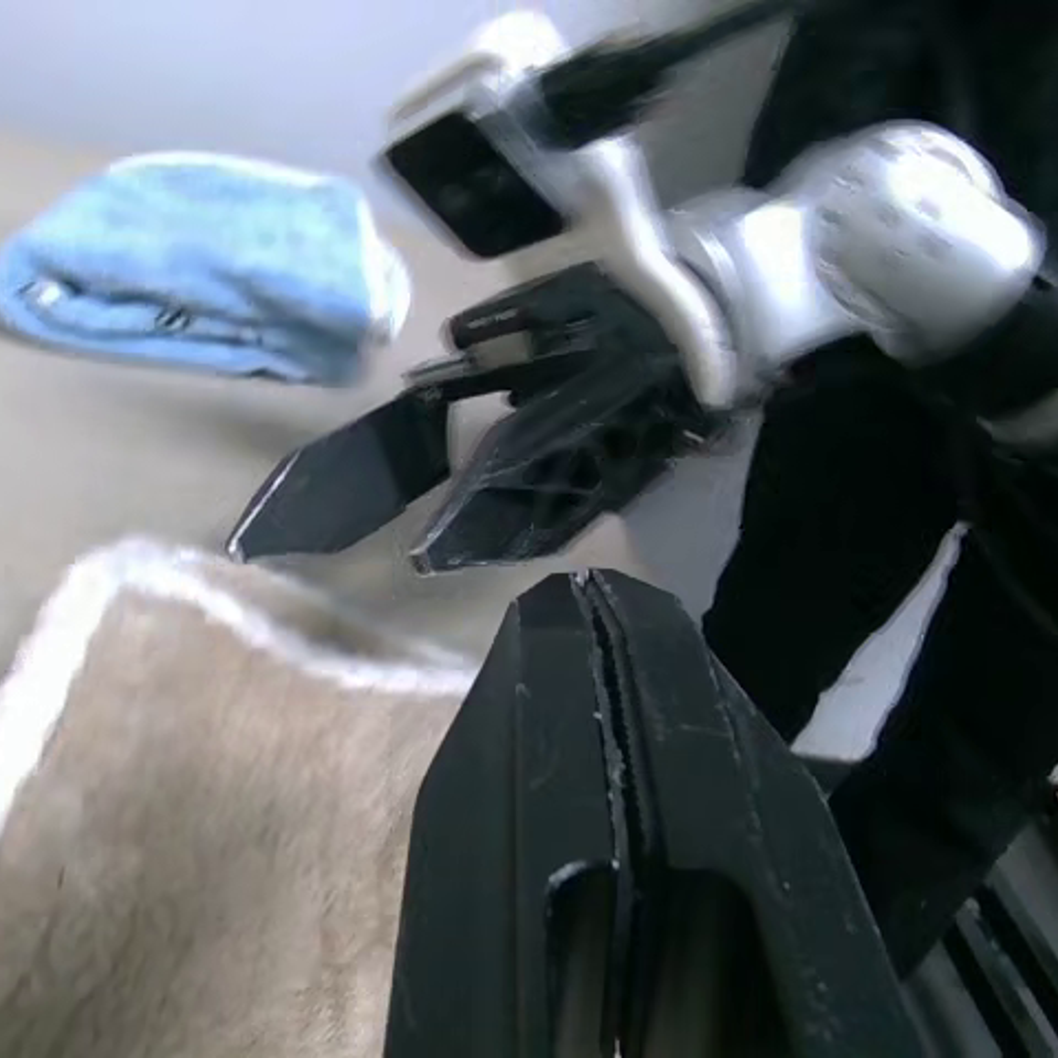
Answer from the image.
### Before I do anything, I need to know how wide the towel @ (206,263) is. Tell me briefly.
Probably around 159mm.

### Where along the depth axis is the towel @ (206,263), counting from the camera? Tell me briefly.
Close to 352mm.

